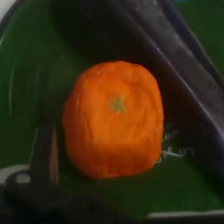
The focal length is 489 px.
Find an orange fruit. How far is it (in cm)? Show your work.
Location: (114, 118)
Edge pixels: (104, 63), (121, 177)
Span in pixels = √((121 − 104)² + (177 − 63)²) = 115 px
True span ≈ 6.4 cm
Distance from the camera = focal length × true span / span in pixels = 489 × 6.4 / 115 = 27.2 cm
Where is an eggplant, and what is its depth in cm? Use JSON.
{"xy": [177, 55], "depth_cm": 28.8}
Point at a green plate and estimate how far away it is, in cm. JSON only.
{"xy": [15, 75], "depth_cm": 30.0}
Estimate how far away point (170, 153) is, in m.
0.298
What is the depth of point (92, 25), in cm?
31.1
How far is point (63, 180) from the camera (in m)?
0.283
